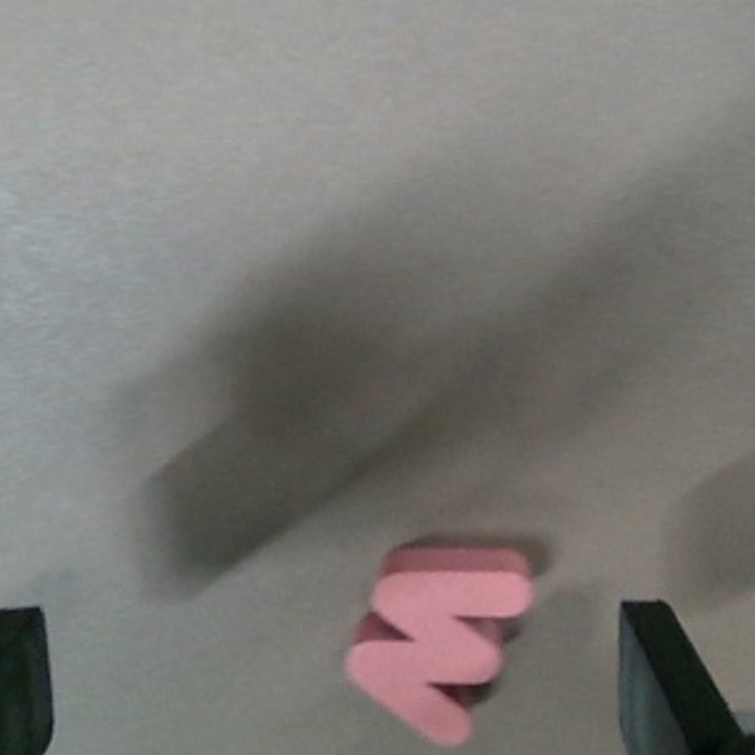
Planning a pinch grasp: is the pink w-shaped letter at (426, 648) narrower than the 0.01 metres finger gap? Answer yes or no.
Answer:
no
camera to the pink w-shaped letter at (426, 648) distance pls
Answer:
about 160 millimetres
